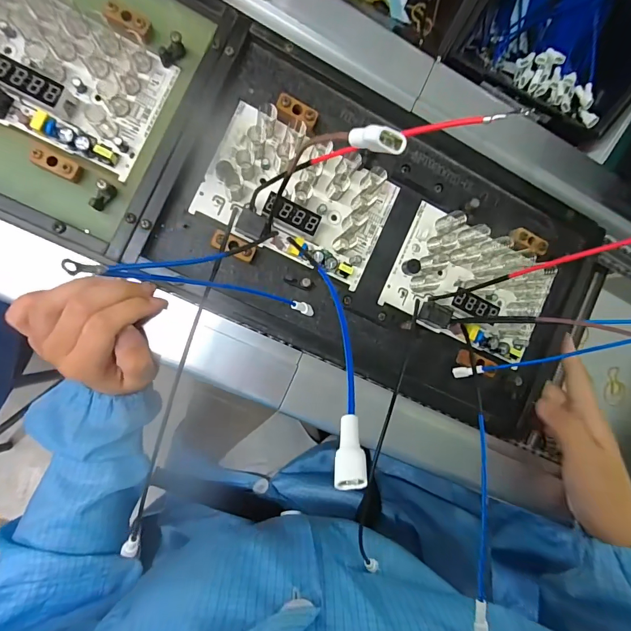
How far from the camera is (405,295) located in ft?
0.987

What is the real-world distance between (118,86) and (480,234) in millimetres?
287

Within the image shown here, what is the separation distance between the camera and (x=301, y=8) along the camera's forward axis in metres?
0.278

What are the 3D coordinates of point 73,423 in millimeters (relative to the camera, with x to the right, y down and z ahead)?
(-184, 82, 284)

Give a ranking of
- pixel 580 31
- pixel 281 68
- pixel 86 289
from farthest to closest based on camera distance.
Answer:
pixel 580 31 → pixel 281 68 → pixel 86 289

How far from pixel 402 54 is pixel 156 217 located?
228mm

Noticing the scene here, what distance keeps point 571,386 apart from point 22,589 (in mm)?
441

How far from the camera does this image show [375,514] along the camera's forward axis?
40.2 centimetres

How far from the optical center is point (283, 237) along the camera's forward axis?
11.08 inches

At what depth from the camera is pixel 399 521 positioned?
1.330 ft

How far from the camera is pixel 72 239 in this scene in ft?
0.818

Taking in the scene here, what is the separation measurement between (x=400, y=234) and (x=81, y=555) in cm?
35.3

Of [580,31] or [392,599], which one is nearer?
[392,599]

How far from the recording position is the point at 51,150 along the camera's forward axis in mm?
247

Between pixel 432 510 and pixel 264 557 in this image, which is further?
pixel 432 510

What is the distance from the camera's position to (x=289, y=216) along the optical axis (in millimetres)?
265

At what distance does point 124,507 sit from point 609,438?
1.332 ft

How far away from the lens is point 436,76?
29.2cm

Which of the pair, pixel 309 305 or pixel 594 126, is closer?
pixel 309 305

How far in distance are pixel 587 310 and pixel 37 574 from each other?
560mm

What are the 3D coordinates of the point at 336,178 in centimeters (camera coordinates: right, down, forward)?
(1.6, -10.5, 28.5)

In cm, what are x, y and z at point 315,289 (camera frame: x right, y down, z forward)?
(0.0, -2.0, 28.6)

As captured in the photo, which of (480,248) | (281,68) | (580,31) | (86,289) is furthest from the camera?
(580,31)
